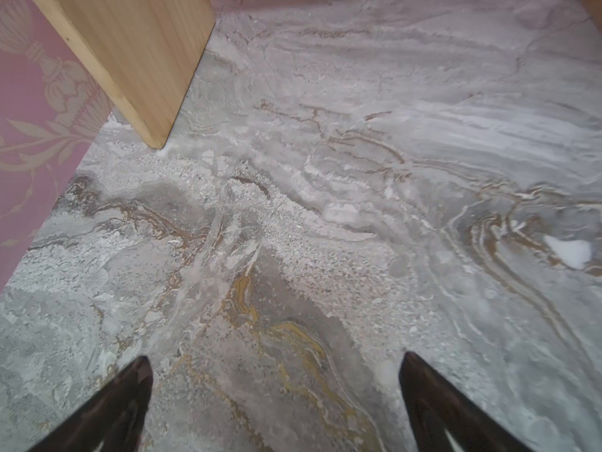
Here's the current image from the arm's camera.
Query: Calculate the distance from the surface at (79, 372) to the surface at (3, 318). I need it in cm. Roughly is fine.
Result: 8 cm
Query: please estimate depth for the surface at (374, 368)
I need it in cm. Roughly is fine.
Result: 14 cm
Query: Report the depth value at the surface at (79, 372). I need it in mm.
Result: 147 mm
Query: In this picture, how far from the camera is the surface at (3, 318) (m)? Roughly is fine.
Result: 0.16 m
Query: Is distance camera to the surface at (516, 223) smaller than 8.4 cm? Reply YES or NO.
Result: NO
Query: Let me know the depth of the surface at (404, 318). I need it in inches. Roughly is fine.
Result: 6 in
